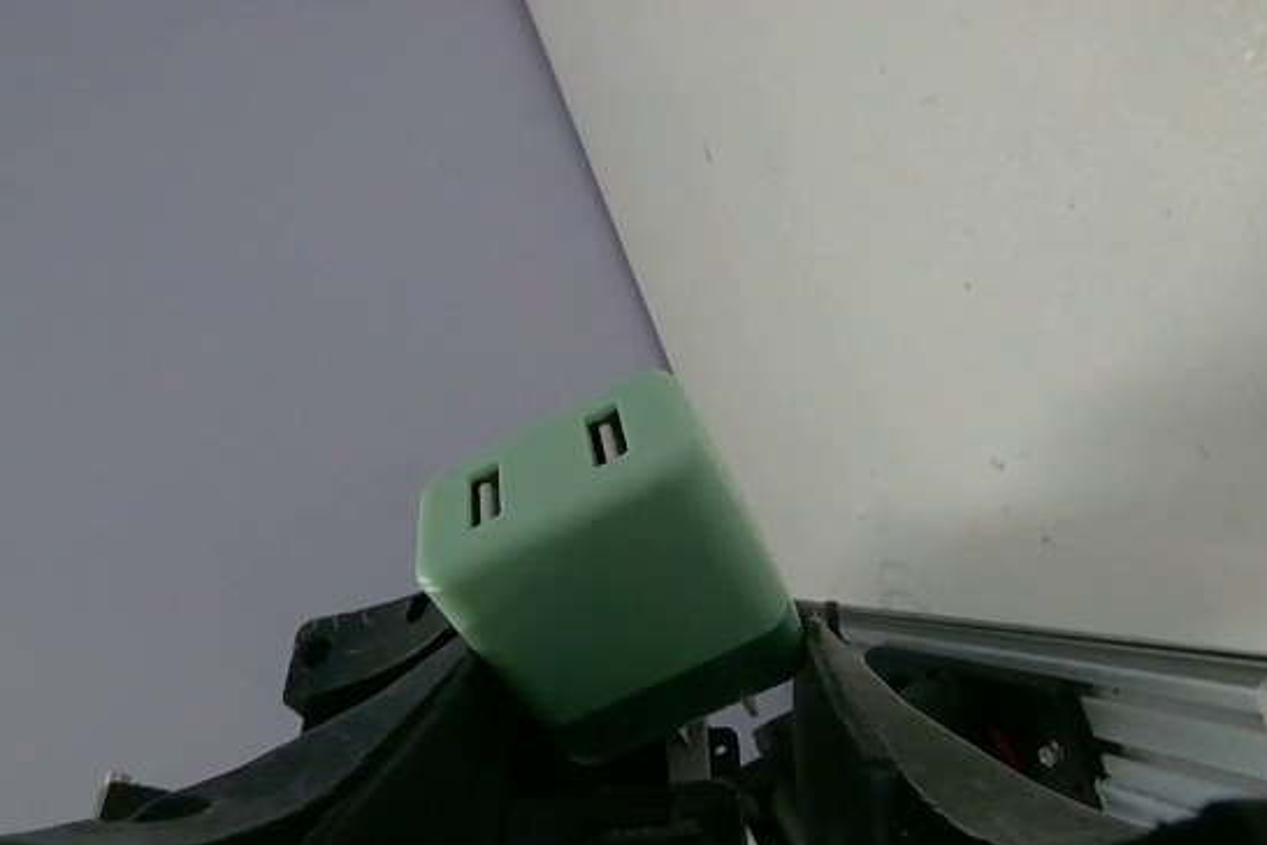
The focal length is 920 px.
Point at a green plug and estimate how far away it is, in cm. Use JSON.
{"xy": [590, 551], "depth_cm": 11.3}
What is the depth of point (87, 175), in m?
0.68
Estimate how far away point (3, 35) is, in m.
0.67
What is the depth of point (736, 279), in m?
0.60
